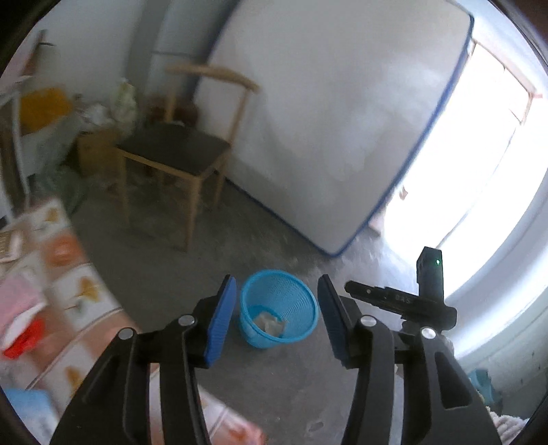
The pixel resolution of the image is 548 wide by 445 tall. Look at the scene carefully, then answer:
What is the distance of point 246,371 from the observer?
609mm

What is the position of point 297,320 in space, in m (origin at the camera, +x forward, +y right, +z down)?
(0.675, 0.078, 0.308)

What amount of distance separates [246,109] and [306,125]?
0.383m

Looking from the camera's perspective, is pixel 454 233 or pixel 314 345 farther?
pixel 454 233

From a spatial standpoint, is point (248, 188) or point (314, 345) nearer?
point (314, 345)

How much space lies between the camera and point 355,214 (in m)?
1.010

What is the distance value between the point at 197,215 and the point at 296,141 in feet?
2.089

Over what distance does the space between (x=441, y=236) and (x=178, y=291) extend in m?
2.892

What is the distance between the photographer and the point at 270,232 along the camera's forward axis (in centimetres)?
115.6

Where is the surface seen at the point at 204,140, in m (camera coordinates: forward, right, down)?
(0.778, -0.288, -0.371)

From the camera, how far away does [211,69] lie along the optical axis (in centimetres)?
66.0

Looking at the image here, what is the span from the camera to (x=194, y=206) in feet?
2.303

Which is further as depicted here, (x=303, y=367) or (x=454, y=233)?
(x=454, y=233)

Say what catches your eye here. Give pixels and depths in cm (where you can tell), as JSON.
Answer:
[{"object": "white mattress", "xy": [325, 120], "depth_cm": 89.2}, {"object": "wooden chair", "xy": [178, 154], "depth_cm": 64.8}, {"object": "blue mesh wastebasket", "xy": [278, 308]}]

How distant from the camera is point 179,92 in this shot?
1.206 m

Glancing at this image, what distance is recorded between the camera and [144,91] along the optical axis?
980 millimetres

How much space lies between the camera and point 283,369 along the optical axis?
25.73 inches

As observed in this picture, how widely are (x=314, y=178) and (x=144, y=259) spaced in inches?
34.86
